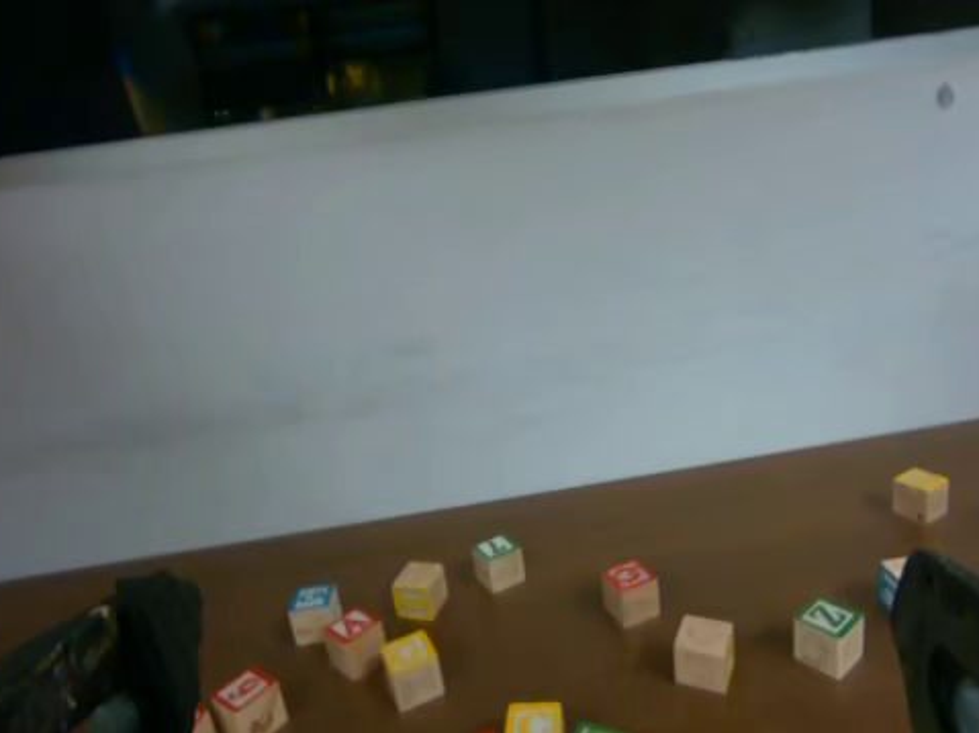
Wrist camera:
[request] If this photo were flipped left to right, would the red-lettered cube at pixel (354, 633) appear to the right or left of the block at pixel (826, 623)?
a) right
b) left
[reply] a
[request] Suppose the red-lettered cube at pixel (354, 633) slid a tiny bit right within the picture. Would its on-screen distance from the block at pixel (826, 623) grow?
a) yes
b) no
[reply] b
